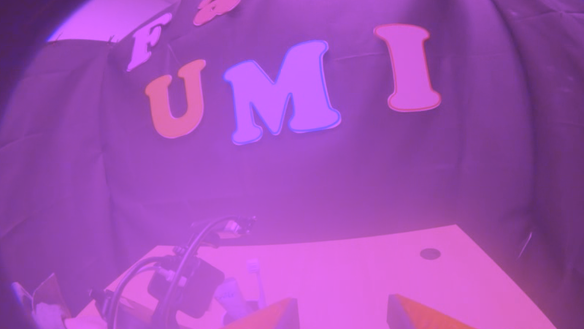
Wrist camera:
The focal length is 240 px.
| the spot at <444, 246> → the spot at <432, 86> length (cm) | 48.0 |
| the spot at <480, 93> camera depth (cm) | 45.2 |
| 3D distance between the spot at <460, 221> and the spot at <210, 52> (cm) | 106.5 |
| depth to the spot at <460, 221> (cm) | 53.4 |
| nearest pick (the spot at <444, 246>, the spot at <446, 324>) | spot at <446, 324> |
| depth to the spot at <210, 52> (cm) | 76.0 |
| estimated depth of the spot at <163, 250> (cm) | 78.9 |
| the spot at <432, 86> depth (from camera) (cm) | 51.0 |
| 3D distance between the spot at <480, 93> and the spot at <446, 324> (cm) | 64.6 |
